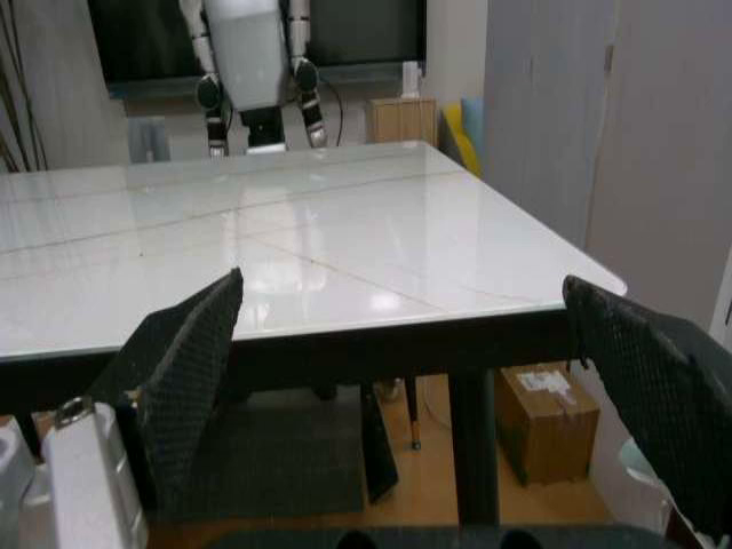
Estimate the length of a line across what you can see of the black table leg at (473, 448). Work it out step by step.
True span: about 4.6 cm
Opposite edges: (453, 449), (495, 448)
Apparent span = sqrt((495 - 453)^2 + (449 - 448)^2) = 42 px
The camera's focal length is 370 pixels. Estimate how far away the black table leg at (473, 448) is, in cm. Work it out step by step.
Distance from the camera = focal length * true span / apparent span = 370 * 4.6 / 42 = 40.5 cm
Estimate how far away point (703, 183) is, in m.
0.74
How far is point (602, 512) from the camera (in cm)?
105.0
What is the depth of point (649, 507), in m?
0.90
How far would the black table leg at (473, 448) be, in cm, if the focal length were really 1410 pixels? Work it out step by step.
Distance from the camera = focal length * true span / apparent span = 1410 * 4.6 / 42 = 154.4 cm
